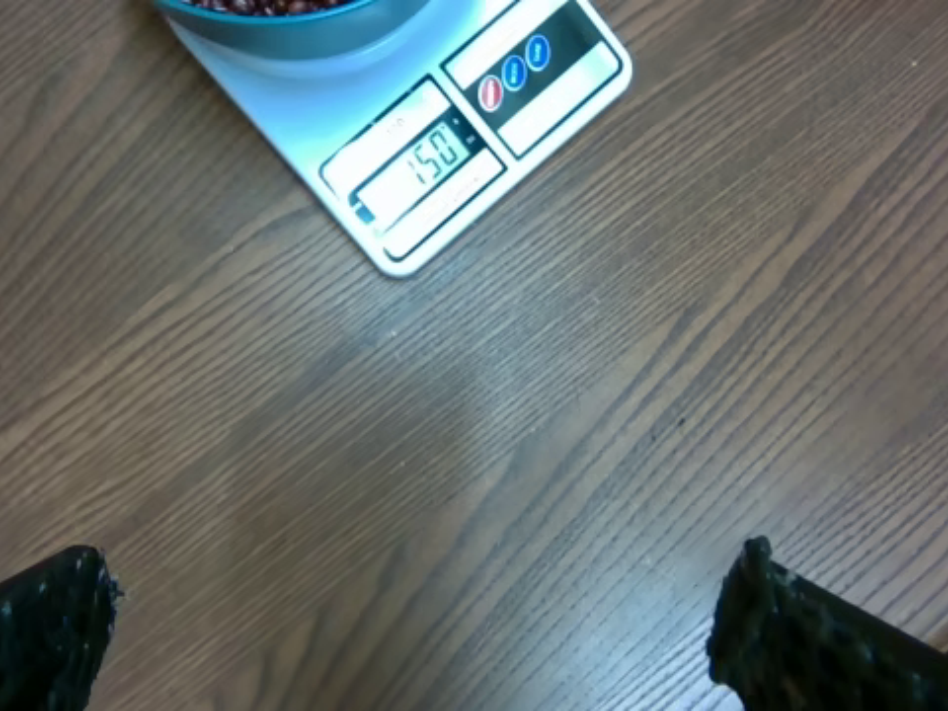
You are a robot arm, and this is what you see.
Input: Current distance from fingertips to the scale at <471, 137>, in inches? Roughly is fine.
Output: 9 in
